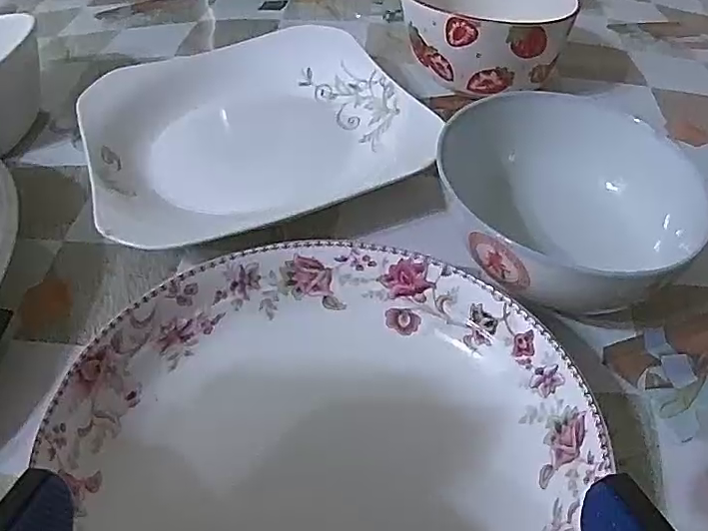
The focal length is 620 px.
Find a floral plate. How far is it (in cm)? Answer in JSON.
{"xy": [330, 462], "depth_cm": 20.4}
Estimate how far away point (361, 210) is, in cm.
28.7
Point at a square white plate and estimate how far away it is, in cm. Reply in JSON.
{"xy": [269, 129], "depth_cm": 32.7}
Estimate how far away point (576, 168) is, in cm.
25.9
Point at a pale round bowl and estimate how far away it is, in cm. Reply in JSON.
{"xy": [579, 210], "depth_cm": 25.7}
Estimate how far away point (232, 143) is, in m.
0.321
